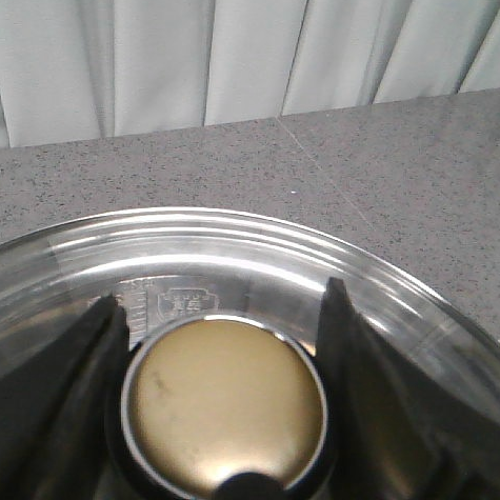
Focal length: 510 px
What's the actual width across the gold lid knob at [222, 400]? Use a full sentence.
In reality, the gold lid knob at [222, 400] is 3.8 cm wide.
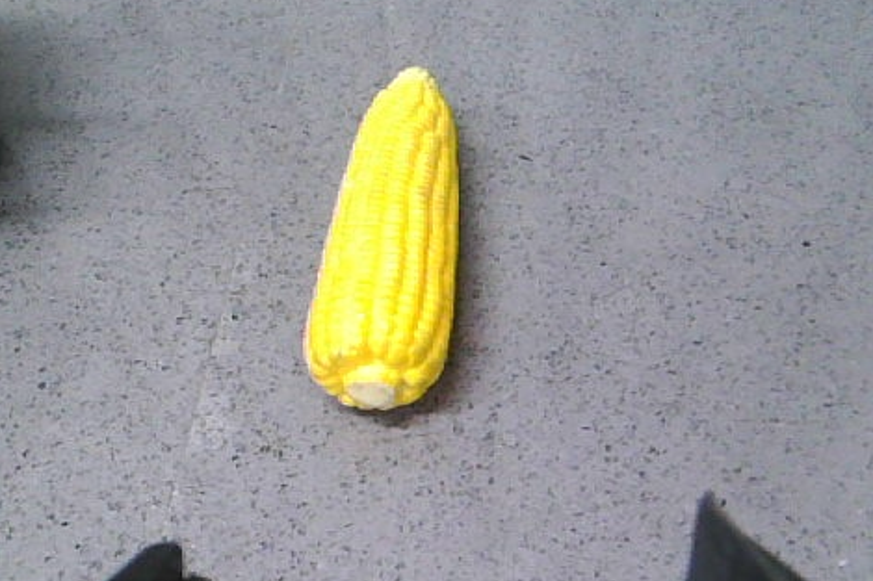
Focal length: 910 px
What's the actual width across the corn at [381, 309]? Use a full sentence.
In reality, the corn at [381, 309] is 4.7 cm wide.
